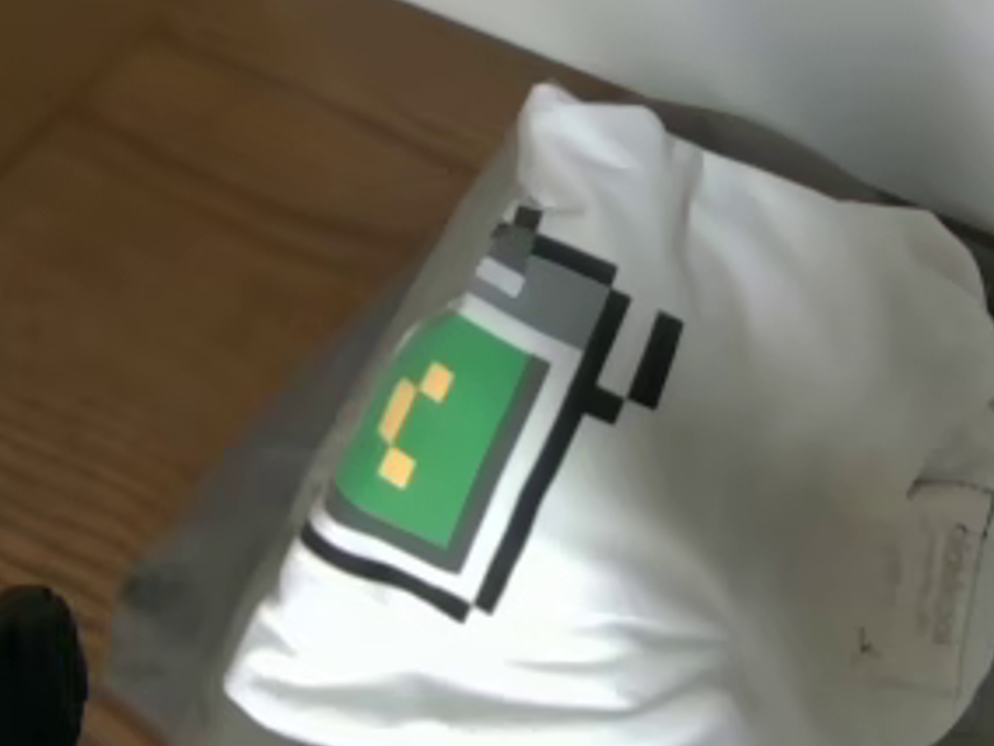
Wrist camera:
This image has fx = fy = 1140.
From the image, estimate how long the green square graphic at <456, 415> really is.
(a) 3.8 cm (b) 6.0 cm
b
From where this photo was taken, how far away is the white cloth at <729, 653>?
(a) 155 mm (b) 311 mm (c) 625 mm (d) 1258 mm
b
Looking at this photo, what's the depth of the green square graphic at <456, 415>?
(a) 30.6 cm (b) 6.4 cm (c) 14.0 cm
a
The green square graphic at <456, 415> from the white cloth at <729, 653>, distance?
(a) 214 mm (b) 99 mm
b
